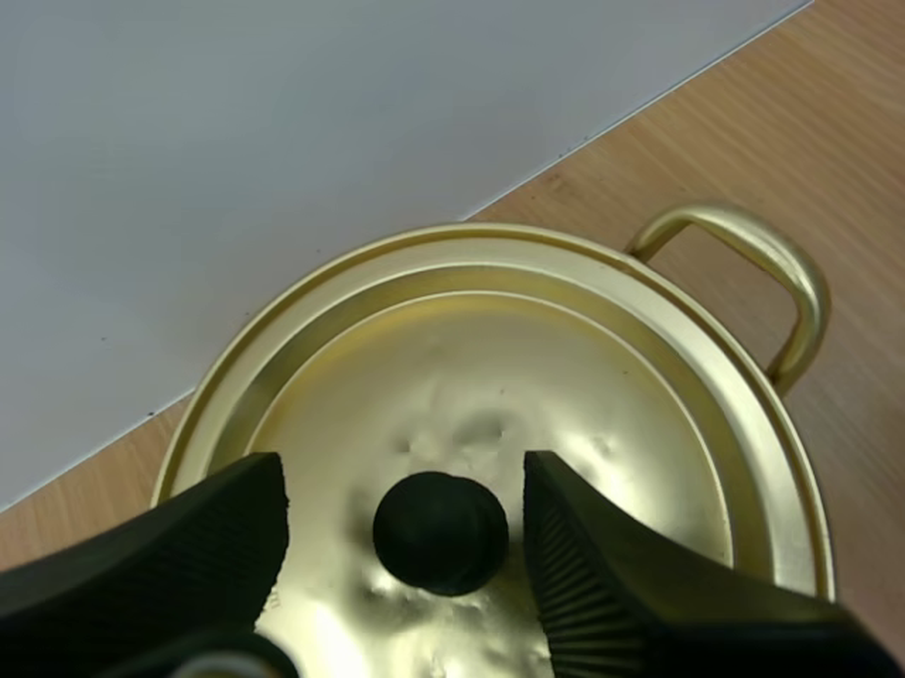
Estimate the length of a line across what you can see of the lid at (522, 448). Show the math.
Physical size ≈ 17.2 cm
Opposite edges: (161, 476), (793, 428)
Apparent size = √((793 − 161)² + (476 − 428)²) = 634 px
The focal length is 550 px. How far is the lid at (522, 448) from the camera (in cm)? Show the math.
Depth = focal length × physical size / apparent size = 550 × 17.2 / 634 = 14.9 cm
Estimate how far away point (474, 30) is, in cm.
17.5
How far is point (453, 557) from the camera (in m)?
0.112
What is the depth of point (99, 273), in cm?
17.4
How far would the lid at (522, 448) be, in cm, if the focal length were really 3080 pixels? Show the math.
Depth = focal length × physical size / apparent size = 3080 × 17.2 / 634 = 83.6 cm
